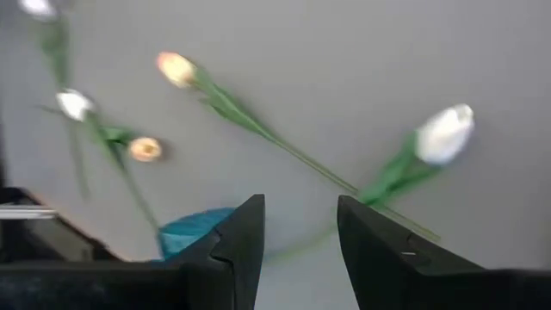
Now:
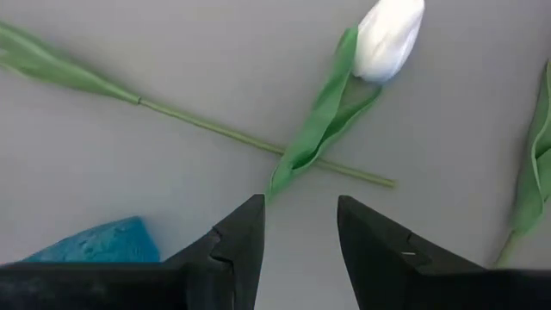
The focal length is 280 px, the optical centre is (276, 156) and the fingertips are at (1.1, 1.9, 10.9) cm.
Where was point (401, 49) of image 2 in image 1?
[452, 148]
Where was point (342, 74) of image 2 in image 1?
[405, 155]
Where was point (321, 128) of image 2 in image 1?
[387, 185]
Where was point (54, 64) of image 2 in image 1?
[235, 112]
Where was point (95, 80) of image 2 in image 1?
[253, 124]
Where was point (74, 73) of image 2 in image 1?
[243, 118]
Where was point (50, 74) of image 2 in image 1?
[230, 115]
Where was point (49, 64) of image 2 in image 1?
[230, 109]
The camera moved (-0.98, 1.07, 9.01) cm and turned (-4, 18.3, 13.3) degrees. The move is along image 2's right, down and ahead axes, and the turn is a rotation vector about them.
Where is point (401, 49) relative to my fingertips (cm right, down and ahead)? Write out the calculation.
In image 1: (452, 148)
Lens distortion: small
Without the rotation = (452, 148) rotated by (4, -18.3, -13.3) degrees = (339, 105)
Disparity in x = 339 - 401 = -62 px
Pixels from centre = 339 - 276 = 63 px
Depth = (focal length × move right - pixels from centre × move ahead) / disparity = (280 × (-0.98) - 63 × 9.01) / (-62) = (-274.4 - 567.63) / (-62) = -842.03 / (-62) = 13.6 cm
Right of the camera = (x - centre x) × depth / focal length = (401 - 276) × 13.6 / 280 = 6.1 cm
Down from the camera = (y - centre y) × depth / focal length = (49 - 156) × 13.6 / 280 = -5.2 cm
From the fingertips = (right, down, depth) - fingertips = (6.1, -5.2, 13.6) - (1.1, 1.9, 10.9) = (5.0, -7.1, 2.7) cm
Between the fingers? no
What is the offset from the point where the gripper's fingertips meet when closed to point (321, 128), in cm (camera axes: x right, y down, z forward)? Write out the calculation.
In image 1: (387, 185)
Lens distortion: small
Without the rotation = (387, 185) rotated by (4, -18.3, -13.3) degrees = (294, 150)
Disparity in x = 294 - 321 = -27 px
Pixels from centre = 294 - 276 = 18 px
Depth = (focal length × move right - pixels from centre × move ahead) / disparity = (280 × (-0.98) - 18 × 9.01) / (-27) = (-274.4 - 162.18) / (-27) = -436.58 / (-27) = 16.2 cm
Right of the camera = (x - centre x) × depth / focal length = (321 - 276) × 16.2 / 280 = 2.6 cm
Down from the camera = (y - centre y) × depth / focal length = (128 - 156) × 16.2 / 280 = -1.6 cm
From the fingertips = (right, down, depth) - fingertips = (2.6, -1.6, 16.2) - (1.1, 1.9, 10.9) = (1.5, -3.5, 5.3) cm
Between the fingers? no
